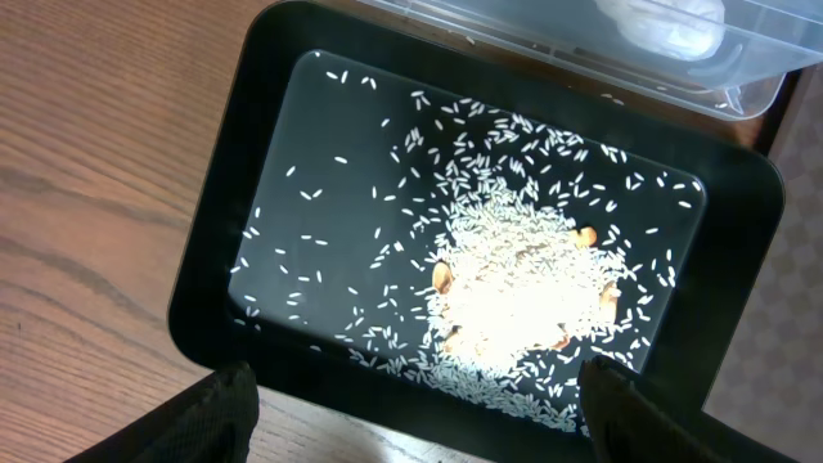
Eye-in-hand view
How far ahead along the tool axis is the black tray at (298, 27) from the TCP?
Along the gripper's pointing direction, the black tray lies ahead of the fingertips by 168 millimeters.
To center the black tray on the gripper's axis, what sideways and vertical motion is required?
Lining the jaws up with the black tray requires a translation of 59 millimeters to the left and 73 millimeters up.
